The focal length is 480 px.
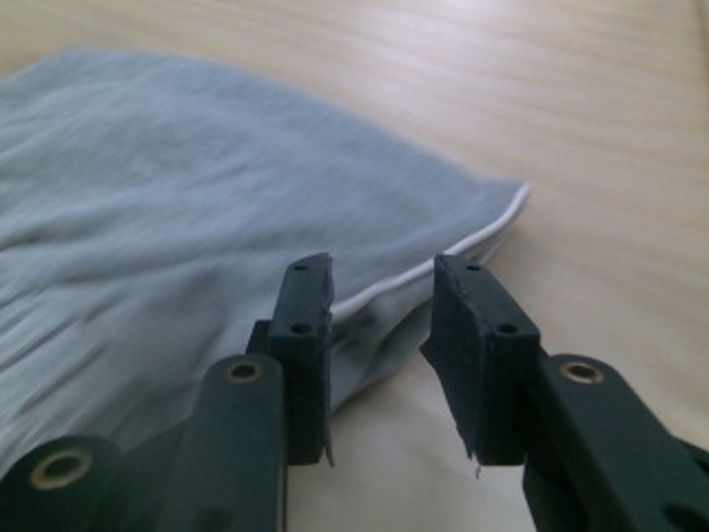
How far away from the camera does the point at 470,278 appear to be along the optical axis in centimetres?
9.4

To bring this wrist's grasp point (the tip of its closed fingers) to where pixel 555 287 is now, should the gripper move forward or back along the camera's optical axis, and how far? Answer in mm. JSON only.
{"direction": "forward", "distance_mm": 48}

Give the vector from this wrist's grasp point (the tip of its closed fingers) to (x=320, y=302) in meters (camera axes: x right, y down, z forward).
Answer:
(-0.012, -0.002, -0.027)

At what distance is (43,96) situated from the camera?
9.33 inches

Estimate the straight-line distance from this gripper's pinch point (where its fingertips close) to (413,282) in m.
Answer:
0.047

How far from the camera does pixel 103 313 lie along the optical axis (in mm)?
163

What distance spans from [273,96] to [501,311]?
0.590 ft

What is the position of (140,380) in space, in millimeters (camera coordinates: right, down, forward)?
(-66, 35, 145)

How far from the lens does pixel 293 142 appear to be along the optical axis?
0.207m

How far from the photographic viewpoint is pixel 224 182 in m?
0.196

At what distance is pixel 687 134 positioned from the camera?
197 millimetres

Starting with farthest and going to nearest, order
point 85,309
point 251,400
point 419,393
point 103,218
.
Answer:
point 103,218 > point 85,309 > point 419,393 > point 251,400

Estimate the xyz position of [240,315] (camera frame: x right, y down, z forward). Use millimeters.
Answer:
(-39, 17, 163)

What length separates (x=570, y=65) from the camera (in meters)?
0.228

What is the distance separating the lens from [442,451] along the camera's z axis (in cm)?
13.3

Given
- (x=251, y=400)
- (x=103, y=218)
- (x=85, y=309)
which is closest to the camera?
(x=251, y=400)

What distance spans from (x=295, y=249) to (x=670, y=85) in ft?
0.594

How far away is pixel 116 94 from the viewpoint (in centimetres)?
23.3

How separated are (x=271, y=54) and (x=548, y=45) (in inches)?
5.51

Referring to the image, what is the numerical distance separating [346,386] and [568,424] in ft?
0.282

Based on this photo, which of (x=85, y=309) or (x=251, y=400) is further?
(x=85, y=309)

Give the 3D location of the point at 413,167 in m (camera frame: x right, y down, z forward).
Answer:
(0.023, -0.040, 0.195)

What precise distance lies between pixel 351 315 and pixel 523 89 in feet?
0.466

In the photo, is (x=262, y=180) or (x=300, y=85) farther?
(x=300, y=85)

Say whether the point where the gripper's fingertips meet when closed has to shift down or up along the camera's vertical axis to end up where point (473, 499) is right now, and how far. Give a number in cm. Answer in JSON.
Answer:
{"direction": "down", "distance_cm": 5.3}

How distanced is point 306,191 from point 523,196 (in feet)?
0.267
